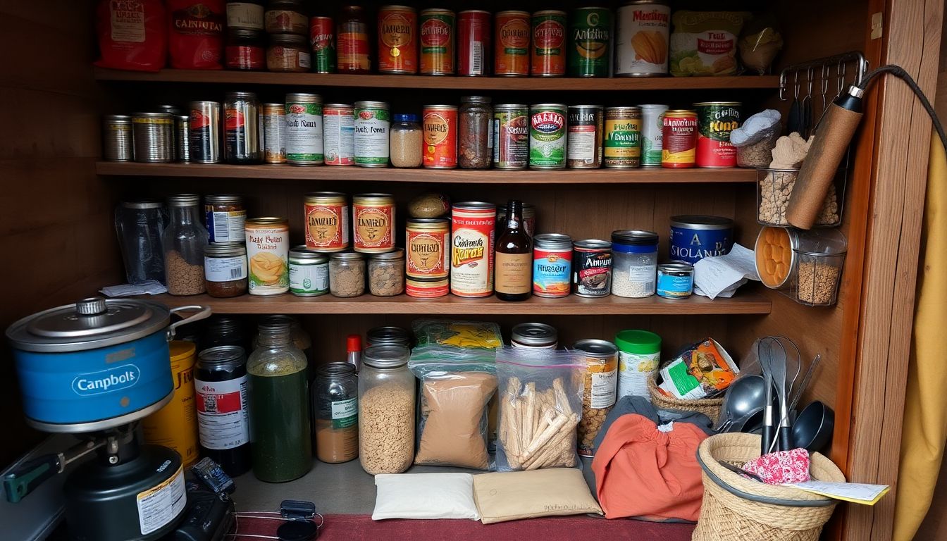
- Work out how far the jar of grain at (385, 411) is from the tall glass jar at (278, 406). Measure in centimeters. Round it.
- about 15 centimeters
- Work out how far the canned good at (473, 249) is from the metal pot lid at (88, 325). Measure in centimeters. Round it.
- about 53 centimeters
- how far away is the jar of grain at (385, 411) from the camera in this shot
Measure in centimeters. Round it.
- about 127 centimeters
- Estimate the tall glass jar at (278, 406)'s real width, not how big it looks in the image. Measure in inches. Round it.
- about 3 inches
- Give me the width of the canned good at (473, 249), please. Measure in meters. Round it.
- about 0.06 meters
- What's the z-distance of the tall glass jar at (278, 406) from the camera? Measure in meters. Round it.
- about 1.26 meters
